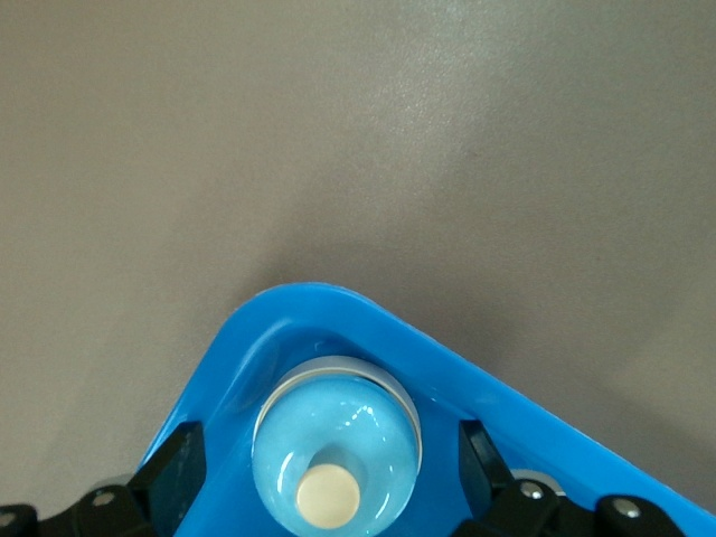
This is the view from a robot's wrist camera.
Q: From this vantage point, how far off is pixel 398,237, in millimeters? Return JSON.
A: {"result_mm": 167}
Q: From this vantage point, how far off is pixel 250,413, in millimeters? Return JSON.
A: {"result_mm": 167}
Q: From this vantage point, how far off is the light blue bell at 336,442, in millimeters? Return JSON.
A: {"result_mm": 126}
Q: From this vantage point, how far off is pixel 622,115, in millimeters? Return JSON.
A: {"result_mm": 157}
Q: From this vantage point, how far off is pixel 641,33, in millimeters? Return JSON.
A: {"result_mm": 154}
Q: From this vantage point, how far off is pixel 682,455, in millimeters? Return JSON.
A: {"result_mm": 170}
